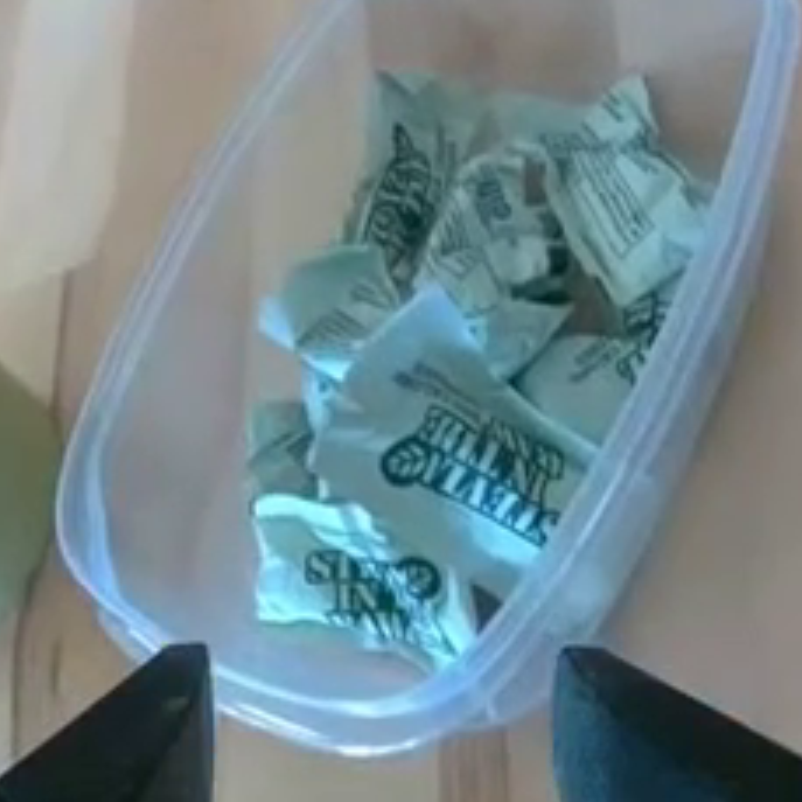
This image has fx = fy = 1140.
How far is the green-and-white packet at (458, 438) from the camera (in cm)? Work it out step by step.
Real size ≈ 2.9 cm
Edges: (398, 533), (497, 380)
Size in the image = √((497 - 398)² + (533 - 380)²) = 182 px
Distance from the camera = focal length · real size / size in the image = 1140 · 2.9 / 182 = 18.2 cm
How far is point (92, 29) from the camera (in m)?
0.329
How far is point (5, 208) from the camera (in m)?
0.318
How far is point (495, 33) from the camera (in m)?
0.252
